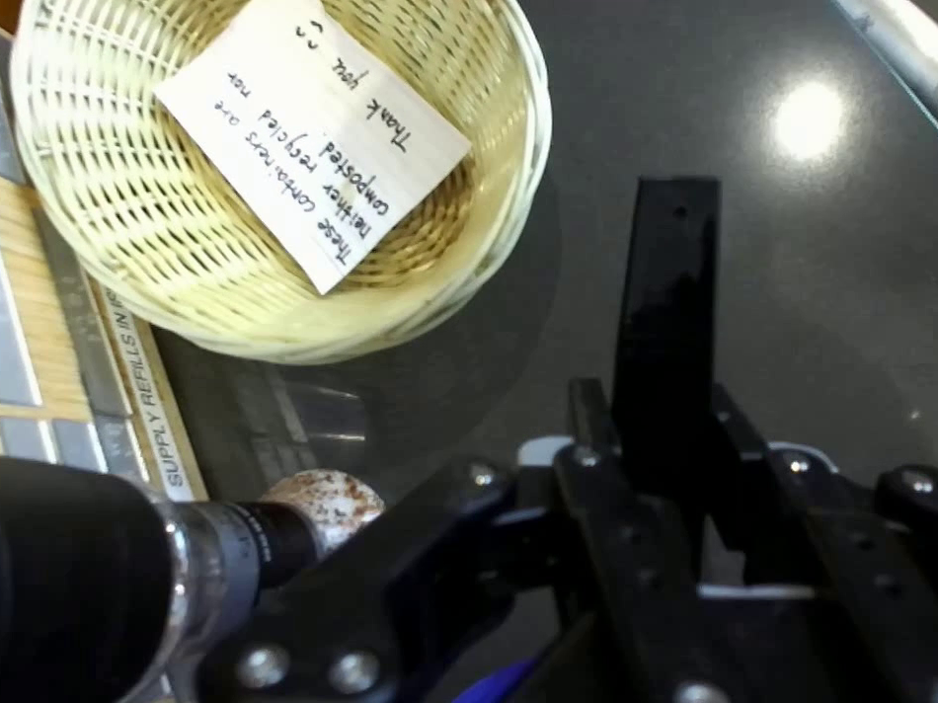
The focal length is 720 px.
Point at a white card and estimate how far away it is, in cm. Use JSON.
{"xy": [331, 146], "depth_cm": 27.9}
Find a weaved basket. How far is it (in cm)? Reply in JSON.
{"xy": [169, 238], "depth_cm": 26.2}
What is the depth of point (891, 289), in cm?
22.4
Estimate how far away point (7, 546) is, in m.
0.12
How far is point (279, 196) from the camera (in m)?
0.28
